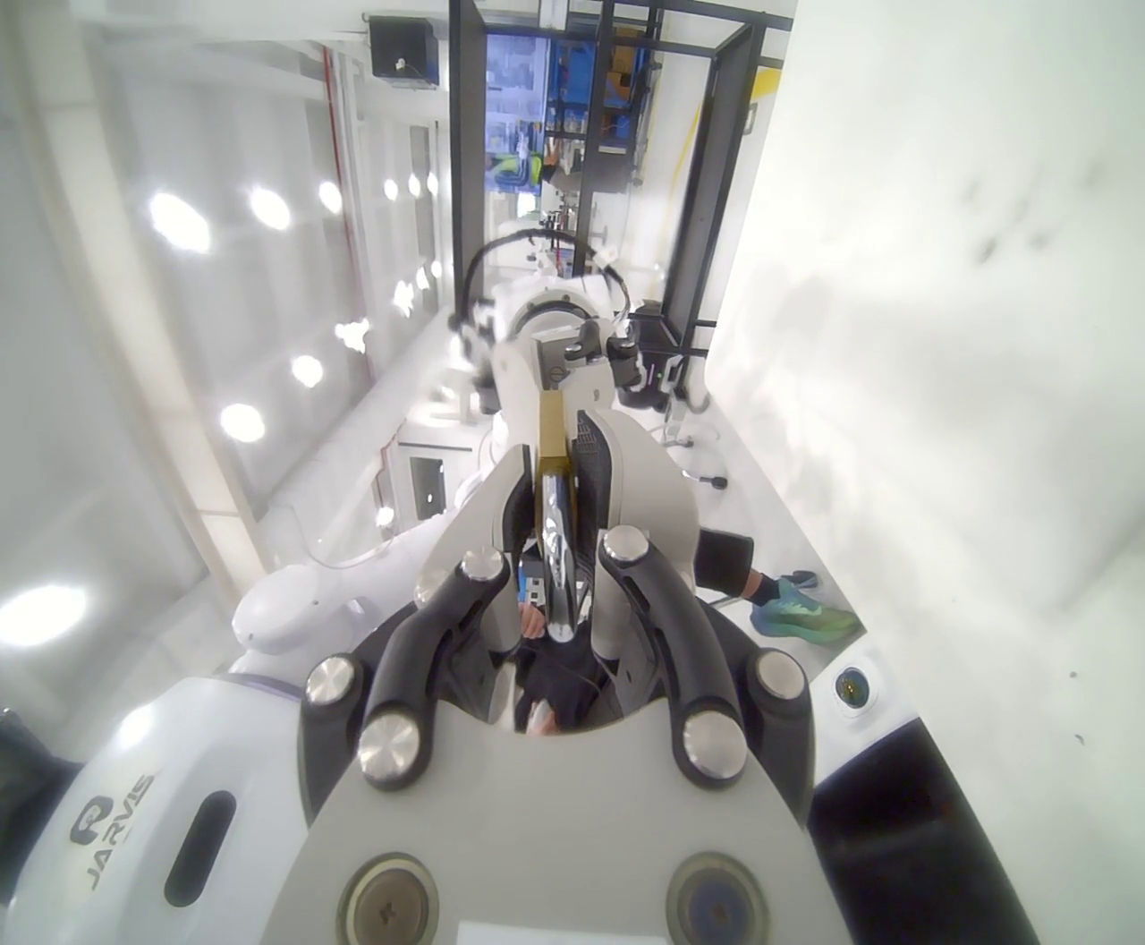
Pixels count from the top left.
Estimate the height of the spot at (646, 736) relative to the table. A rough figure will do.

Roughly 7 inches.

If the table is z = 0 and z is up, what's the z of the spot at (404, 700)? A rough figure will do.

Roughly 8 inches.

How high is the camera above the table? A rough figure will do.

Roughly 8 inches.

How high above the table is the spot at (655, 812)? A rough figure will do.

Roughly 7 inches.

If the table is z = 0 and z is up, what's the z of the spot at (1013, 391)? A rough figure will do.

Roughly 0 inches.

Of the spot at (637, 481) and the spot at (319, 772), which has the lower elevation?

The spot at (637, 481).

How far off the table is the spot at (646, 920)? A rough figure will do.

Roughly 7 inches.

